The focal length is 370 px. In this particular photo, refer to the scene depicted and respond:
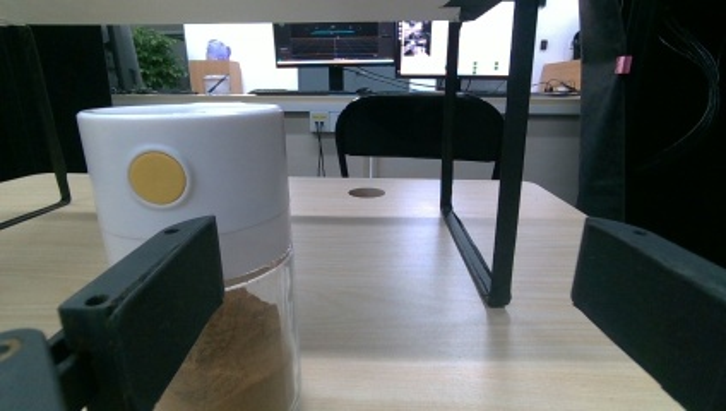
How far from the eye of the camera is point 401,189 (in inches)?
20.66

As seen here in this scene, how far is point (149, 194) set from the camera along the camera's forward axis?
0.319 ft

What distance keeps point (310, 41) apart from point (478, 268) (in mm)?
1780

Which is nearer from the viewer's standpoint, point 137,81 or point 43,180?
point 43,180

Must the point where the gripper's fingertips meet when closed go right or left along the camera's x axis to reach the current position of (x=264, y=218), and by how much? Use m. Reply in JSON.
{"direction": "left", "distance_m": 0.039}

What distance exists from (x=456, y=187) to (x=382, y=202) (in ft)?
0.445

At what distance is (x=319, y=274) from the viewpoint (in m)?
0.283

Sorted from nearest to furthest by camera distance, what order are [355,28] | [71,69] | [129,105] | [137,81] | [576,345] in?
[576,345] < [71,69] < [129,105] < [355,28] < [137,81]

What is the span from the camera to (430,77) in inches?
70.11

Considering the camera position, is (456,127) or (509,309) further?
(456,127)

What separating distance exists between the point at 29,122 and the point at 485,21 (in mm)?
1841

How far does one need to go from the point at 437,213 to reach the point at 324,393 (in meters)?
0.280

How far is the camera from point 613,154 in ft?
3.928

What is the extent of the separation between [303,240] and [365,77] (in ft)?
6.246

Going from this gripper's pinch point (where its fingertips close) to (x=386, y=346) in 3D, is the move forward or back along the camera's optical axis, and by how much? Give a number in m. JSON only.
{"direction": "forward", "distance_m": 0.091}

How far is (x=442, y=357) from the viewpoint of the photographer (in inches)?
7.71

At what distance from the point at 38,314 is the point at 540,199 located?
0.503 m

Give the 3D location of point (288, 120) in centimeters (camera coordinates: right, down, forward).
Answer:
(-31.2, -35.3, 158.1)

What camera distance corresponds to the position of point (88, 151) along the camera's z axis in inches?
3.97

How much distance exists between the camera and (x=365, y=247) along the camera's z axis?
0.331 metres

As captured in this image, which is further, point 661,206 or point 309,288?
point 661,206

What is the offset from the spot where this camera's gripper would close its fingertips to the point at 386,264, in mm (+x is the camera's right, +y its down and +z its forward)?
(11, 42, 187)

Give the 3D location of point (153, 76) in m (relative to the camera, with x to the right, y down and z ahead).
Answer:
(-2.273, -1.391, 4.025)

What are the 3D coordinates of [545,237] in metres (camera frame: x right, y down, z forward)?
(0.176, 0.032, 0.355)

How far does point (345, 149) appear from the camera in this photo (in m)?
1.009

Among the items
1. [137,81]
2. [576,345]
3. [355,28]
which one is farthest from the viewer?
[137,81]

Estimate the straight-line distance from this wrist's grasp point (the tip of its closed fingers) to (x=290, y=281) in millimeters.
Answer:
48
